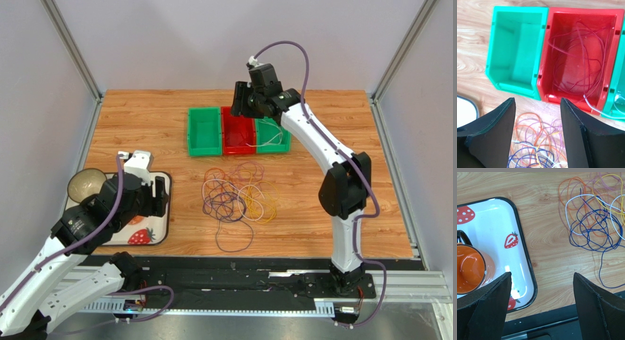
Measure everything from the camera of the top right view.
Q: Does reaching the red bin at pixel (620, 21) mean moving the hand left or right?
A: right
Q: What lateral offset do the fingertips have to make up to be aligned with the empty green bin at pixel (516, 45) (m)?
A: 0.052 meters to the left
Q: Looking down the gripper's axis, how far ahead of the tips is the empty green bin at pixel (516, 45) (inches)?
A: 9.0 inches
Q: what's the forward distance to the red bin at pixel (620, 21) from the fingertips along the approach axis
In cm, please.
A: 13.2 centimeters
